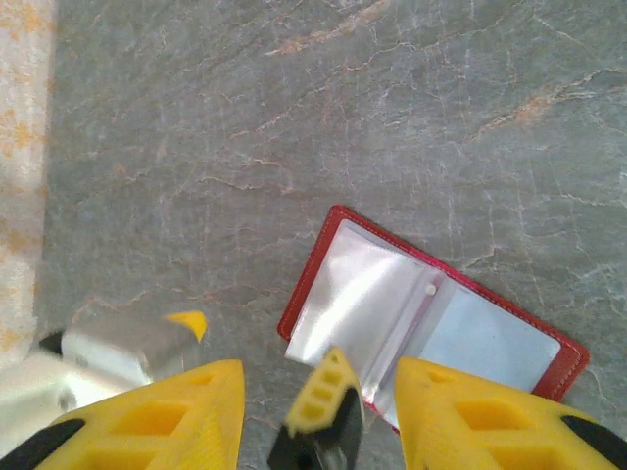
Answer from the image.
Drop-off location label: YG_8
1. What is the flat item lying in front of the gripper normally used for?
Holding and protecting cards
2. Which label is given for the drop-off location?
YG_8
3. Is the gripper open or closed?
The gripper is open.
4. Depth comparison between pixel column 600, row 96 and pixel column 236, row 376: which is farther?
pixel column 600, row 96
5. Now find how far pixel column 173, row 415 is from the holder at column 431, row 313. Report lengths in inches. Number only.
7.0
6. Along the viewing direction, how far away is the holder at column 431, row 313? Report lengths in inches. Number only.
8.7
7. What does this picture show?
A red card holder with clear plastic sleeves lies spread out on a grey, marble-patterned surface, with yellow gripper fingers in the foreground.
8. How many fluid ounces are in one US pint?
16 fluid ounces
